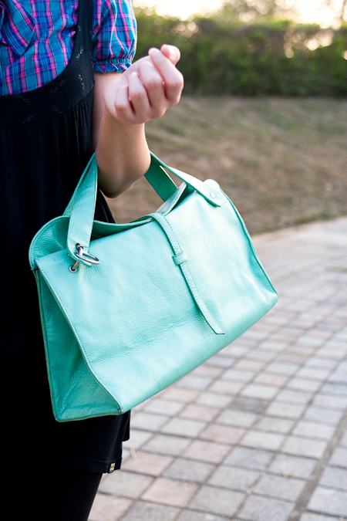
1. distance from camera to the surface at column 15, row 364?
1.26 m.
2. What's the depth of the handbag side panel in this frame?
1.21 m.
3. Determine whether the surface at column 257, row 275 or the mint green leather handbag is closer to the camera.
The mint green leather handbag.
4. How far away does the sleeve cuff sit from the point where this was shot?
1.29 m.
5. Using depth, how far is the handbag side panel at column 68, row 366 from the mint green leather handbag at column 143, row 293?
0.15 m.
